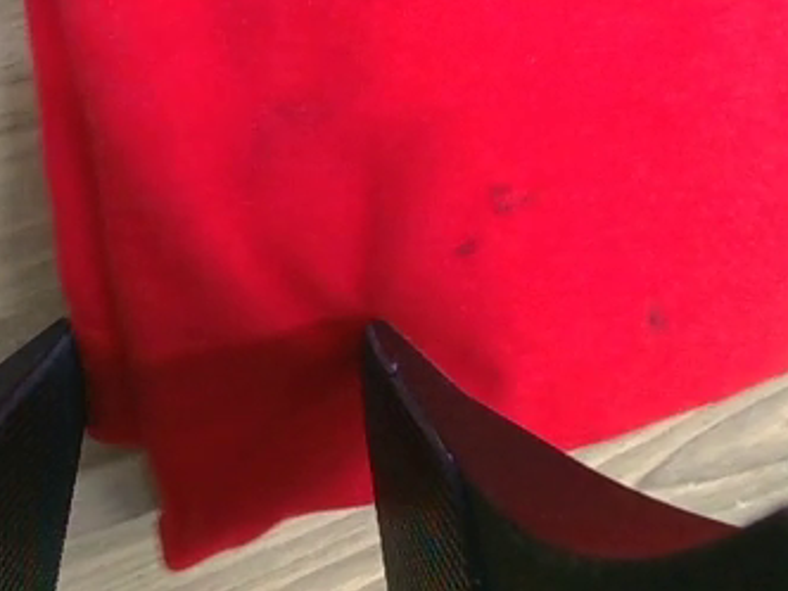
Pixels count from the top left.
Checking alignment with the red cloth seen at <518, 3>: does the arm go left or right?
right

how far till the fingertips are even with the red cloth seen at <518, 3>
[m] Digits only.
0.040

